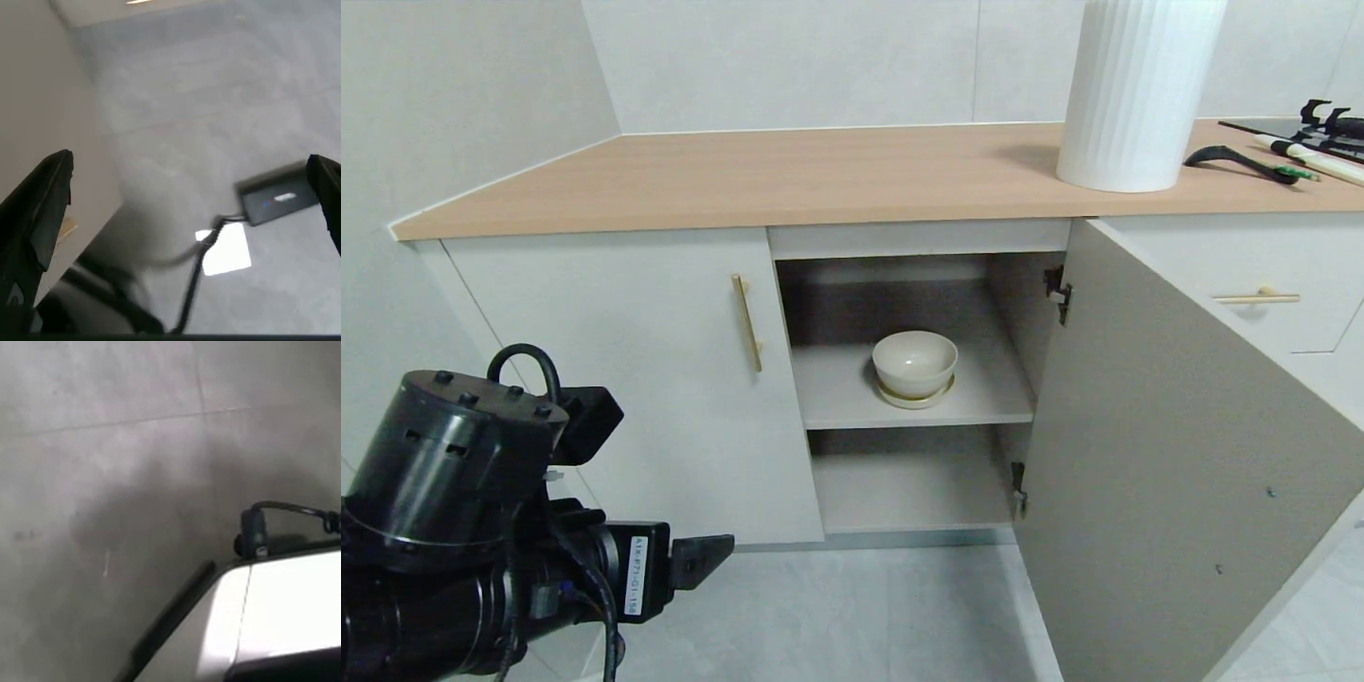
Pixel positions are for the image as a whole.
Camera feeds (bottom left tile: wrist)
What is the true 3D distance from the grey floor located at column 65, row 357 to the point at column 333, row 658, in cm? Leave out the unit. Answer: 48.4
How far are the point at column 192, row 415 and the point at column 123, row 523 from each other, in cm? Leave out the unit. Answer: 16.8
Range to the point at column 192, row 415, in cm? Leave out the unit. Answer: 76.2
Is the point at column 234, row 616 or is the point at column 64, row 677 the farther one from the camera? Answer: point at column 64, row 677
Can you tell if the grey floor located at column 65, row 357 is more than 100 centimetres away from the camera? Return a boolean. Answer: false
From the camera's point of view, is the point at column 333, row 658 or the point at column 296, row 389 farther away? Answer: point at column 296, row 389
